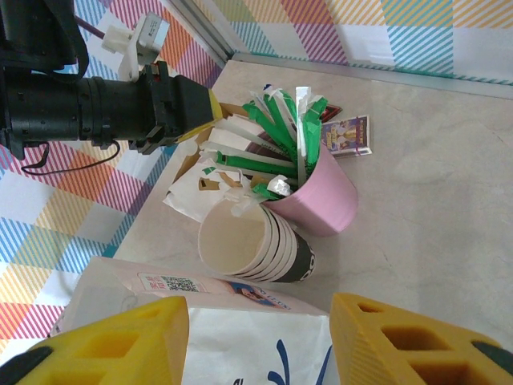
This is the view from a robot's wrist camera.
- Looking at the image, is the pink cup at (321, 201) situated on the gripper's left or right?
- Right.
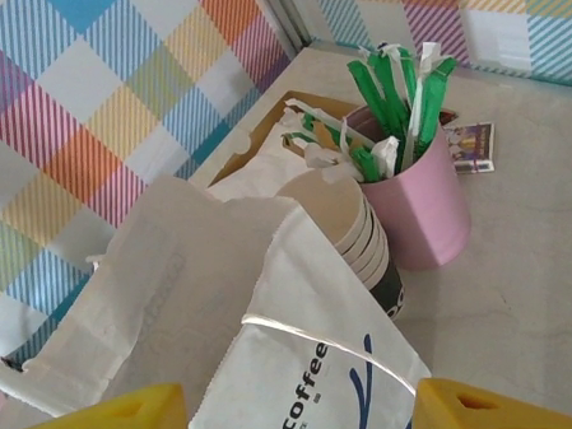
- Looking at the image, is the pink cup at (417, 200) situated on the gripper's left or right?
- Right.
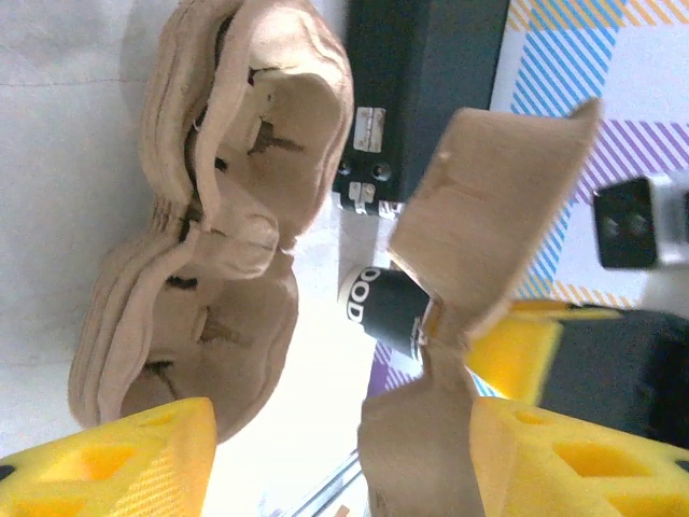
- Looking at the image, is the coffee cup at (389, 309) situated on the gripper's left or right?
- Right.
